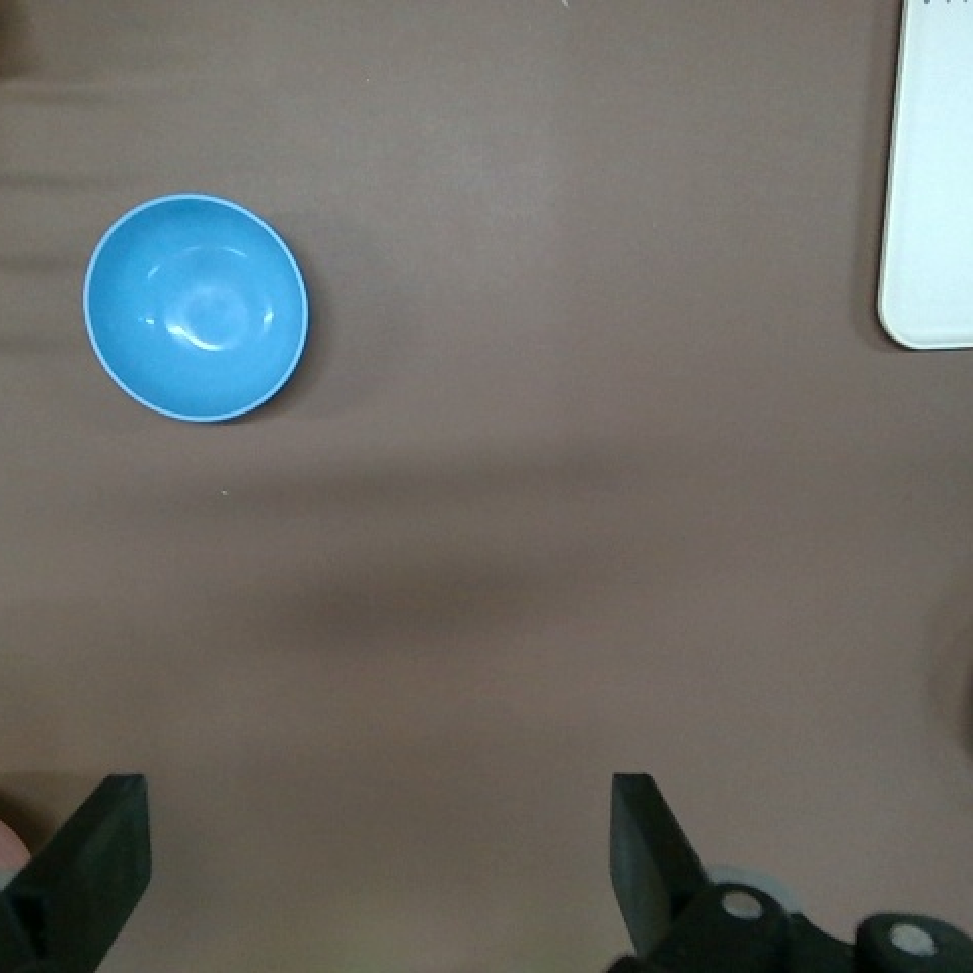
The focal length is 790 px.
- jaw tips to the blue bowl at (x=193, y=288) forward along the tool axis: 0.358 meters
- required lateral move for the blue bowl: left
- Fingers up or down in cam image for the blue bowl: up
